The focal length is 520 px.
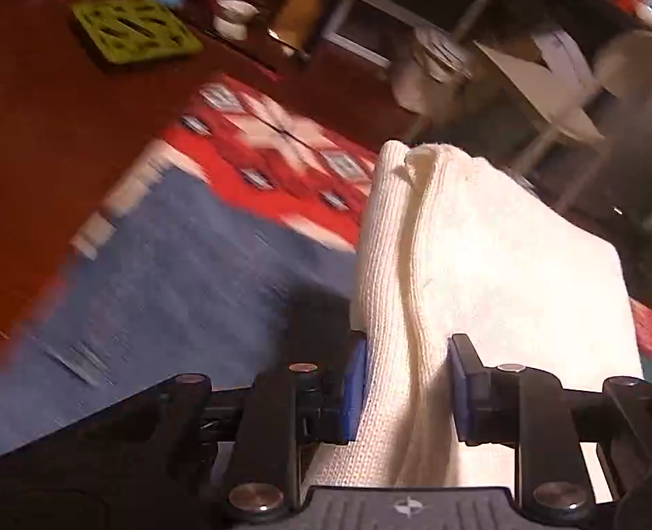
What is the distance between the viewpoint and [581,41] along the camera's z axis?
4.958 ft

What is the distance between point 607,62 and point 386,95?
37.44 inches

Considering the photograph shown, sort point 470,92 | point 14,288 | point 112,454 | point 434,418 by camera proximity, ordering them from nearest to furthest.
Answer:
point 112,454 < point 434,418 < point 14,288 < point 470,92

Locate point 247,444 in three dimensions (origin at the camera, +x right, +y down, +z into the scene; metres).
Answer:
(-0.013, 0.028, 0.077)

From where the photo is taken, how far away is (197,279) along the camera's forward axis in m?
0.289

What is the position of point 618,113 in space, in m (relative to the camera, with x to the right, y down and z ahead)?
(0.997, -0.517, 1.519)

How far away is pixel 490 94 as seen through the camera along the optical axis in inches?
61.72

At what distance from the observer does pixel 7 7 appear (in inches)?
46.08

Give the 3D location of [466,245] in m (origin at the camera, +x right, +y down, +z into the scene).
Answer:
(0.052, -0.007, 0.186)

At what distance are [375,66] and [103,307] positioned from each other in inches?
71.61

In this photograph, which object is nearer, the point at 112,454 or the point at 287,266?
the point at 112,454

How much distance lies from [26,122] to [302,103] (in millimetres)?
818

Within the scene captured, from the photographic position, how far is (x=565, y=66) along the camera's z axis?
58.76 inches

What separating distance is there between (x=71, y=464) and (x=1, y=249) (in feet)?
2.995

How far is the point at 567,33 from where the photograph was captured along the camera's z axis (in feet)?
4.839

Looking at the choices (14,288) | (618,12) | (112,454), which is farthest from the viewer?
(618,12)

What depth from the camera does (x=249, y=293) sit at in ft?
0.985

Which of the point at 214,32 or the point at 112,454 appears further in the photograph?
the point at 214,32

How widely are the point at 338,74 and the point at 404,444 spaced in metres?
1.735

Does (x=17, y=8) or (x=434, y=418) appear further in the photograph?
(x=17, y=8)

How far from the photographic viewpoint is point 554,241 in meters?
0.216

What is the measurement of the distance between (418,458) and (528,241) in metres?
0.112

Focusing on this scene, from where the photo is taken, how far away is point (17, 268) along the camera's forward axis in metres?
0.792
